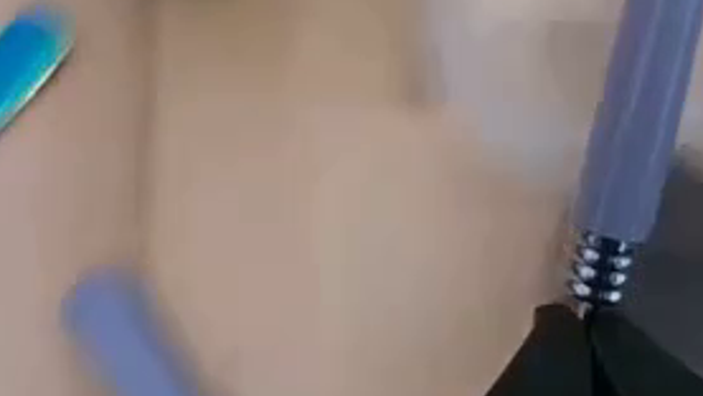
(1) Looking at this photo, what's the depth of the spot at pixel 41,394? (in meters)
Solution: That's 0.240 meters.
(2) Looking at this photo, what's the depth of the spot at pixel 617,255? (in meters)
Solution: About 0.097 meters.
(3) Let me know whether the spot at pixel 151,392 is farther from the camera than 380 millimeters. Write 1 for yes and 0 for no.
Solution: 0
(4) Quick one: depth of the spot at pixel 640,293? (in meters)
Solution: Maybe 0.219 meters.
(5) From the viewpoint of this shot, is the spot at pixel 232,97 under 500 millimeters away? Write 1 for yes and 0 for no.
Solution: 1
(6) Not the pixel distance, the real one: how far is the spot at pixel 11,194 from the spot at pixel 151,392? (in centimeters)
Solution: Looks like 7.1 centimeters.
